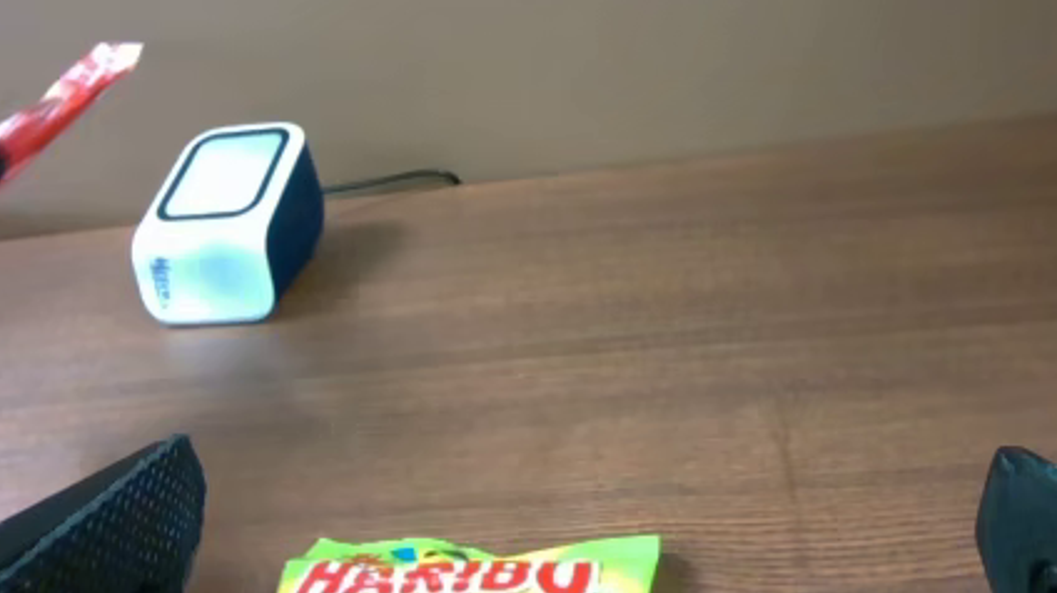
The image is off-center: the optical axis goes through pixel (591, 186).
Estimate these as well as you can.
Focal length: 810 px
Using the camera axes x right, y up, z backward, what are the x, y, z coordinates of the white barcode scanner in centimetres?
(-21.5, -2.5, -48.1)
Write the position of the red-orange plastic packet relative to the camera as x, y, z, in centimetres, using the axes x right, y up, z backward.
(-29.3, 2.5, -41.1)
